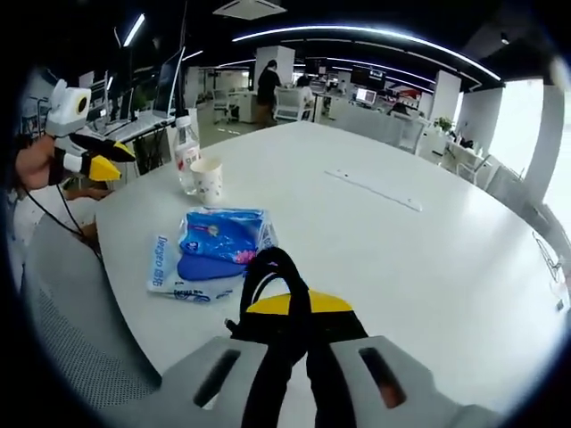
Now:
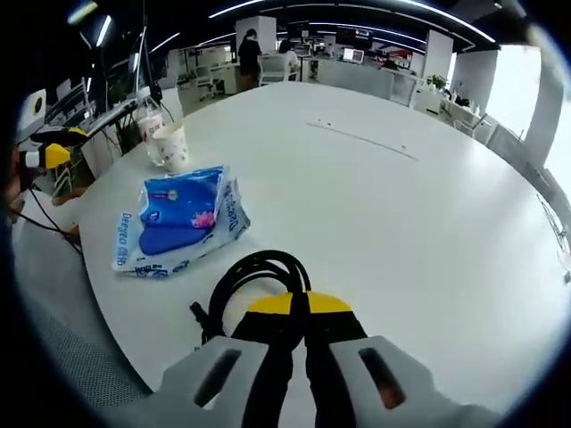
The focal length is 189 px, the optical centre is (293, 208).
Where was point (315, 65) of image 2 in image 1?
[328, 101]
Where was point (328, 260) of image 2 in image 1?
[347, 297]
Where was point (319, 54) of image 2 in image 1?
[332, 91]
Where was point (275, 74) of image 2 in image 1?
[290, 108]
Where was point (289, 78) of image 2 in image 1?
[303, 114]
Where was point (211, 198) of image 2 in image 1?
[250, 238]
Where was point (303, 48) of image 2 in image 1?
[319, 85]
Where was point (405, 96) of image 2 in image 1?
[412, 139]
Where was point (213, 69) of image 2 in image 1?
[231, 94]
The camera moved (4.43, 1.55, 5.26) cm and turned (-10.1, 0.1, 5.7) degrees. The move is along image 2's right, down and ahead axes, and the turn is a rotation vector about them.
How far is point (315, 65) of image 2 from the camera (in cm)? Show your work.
Same point in image 1: (328, 101)
Lens distortion: too large to triangulate
Estimated depth ≈ 427.8 cm
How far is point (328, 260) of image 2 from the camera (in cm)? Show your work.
Same point in image 1: (347, 297)
Lens distortion: too large to triangulate
Estimated depth ≈ 19.5 cm
